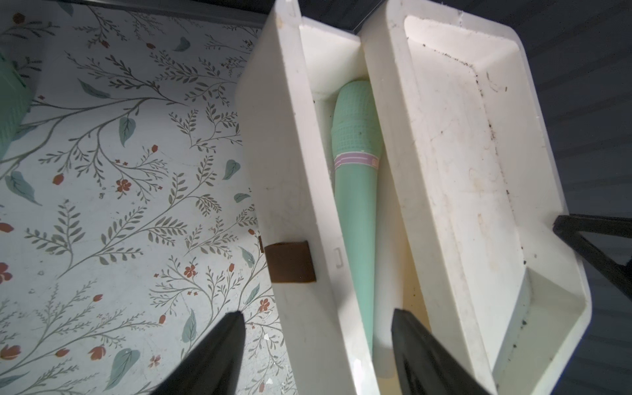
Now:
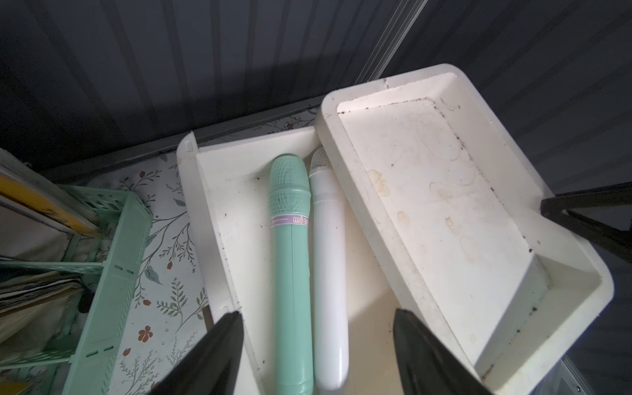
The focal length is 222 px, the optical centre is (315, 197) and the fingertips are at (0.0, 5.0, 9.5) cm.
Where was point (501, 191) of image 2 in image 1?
[516, 196]
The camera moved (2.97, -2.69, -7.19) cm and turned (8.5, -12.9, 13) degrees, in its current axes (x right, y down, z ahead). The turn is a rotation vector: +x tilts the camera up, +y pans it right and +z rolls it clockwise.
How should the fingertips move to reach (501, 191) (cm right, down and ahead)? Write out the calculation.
In image 1: (516, 196)
Lens distortion: small
Without the rotation = (516, 196) rotated by (-8.5, 12.9, -13) degrees = (627, 168)
Disparity in x = 627 − 501 = 126 px
Pixels from centre = 627 − 315 = 312 px
Depth = (focal length × move right − pixels from centre × move ahead) ÷ disparity = (222 × 2.97 − 312 × (-7.19)) ÷ 126 = (659.34 − (-2243.28)) ÷ 126 = 2902.62 ÷ 126 = 23.0 cm
Right of the camera = (x − centre x) × depth ÷ focal length = (501 − 315) × 23.0 ÷ 222 = 19.3 cm
Down from the camera = (y − centre y) × depth ÷ focal length = (191 − 197) × 23.0 ÷ 222 = -0.6 cm
Offset = (right, down, depth) − fingertips = (19.3, -0.6, 23.0) − (0.0, 5.0, 9.5) = (19.3, -5.6, 13.5) cm
Between the fingers? no
